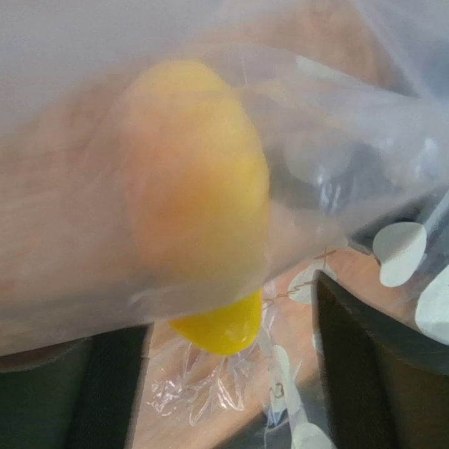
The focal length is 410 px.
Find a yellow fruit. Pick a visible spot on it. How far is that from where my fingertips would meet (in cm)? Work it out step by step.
Where the fingertips would meet: at (233, 280), depth ≈ 14.9 cm
Yellow fruit: at (220, 329), depth ≈ 15.5 cm
Forward = object depth - fingertip depth = 15.5 - 14.9 = 0.6 cm
Right of the fingertips ≈ -0.5 cm
Down from the fingertips ≈ 2.0 cm
Distance = sqrt(forward^2 + right^2 + down^2) = sqrt(0.6^2 + (-0.5)^2 + 2.0^2) = 2.1 cm
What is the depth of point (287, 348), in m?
0.27
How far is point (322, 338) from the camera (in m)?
0.14
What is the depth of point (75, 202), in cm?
16.5
